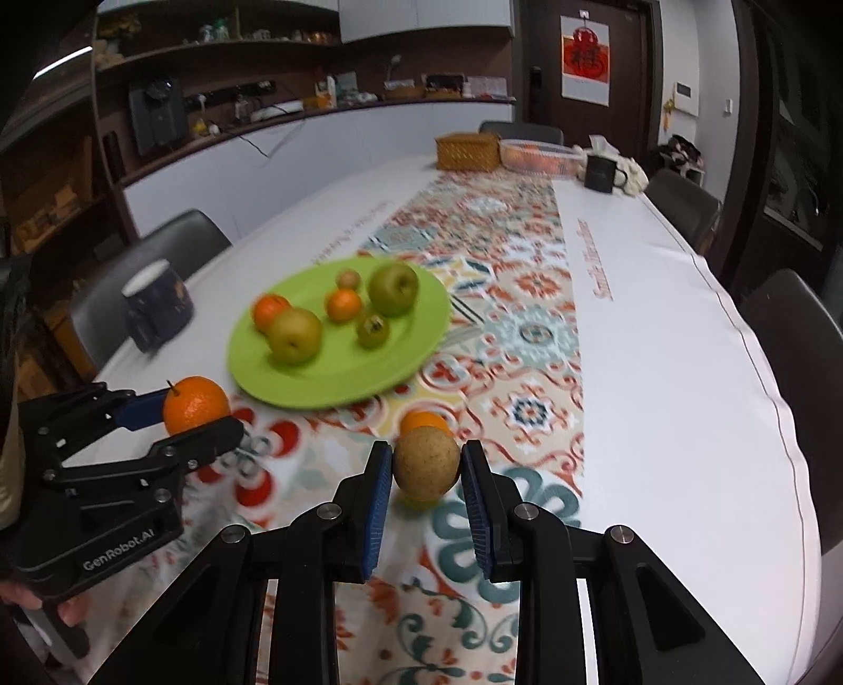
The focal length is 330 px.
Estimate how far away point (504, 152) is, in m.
0.806
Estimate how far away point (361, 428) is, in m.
0.234
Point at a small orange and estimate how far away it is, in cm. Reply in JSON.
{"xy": [194, 403], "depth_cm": 12.9}
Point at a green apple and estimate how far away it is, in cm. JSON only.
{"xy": [393, 286], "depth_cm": 28.9}
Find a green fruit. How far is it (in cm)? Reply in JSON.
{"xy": [373, 329], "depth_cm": 27.2}
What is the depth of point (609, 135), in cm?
159.0
